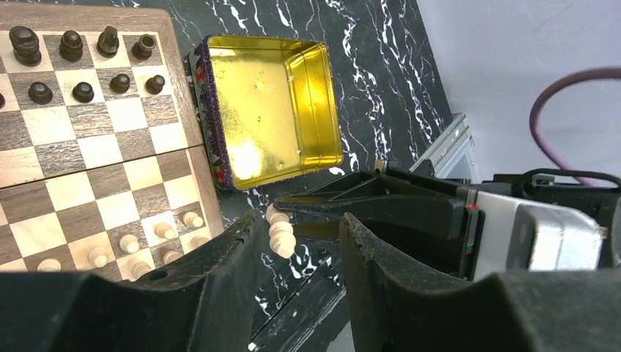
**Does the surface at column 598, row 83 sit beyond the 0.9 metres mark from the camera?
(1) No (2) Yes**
1

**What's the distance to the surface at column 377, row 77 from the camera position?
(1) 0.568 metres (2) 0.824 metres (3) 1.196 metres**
1

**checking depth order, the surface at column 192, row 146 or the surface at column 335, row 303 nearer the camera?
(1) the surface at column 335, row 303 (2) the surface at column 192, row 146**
2

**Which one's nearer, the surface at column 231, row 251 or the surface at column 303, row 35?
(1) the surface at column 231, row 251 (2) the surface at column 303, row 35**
1

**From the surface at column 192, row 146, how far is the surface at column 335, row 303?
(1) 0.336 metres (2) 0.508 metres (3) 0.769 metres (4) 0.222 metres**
1

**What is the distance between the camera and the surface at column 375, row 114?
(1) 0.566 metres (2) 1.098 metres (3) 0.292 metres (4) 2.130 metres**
1

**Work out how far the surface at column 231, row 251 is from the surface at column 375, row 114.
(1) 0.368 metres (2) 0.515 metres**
2

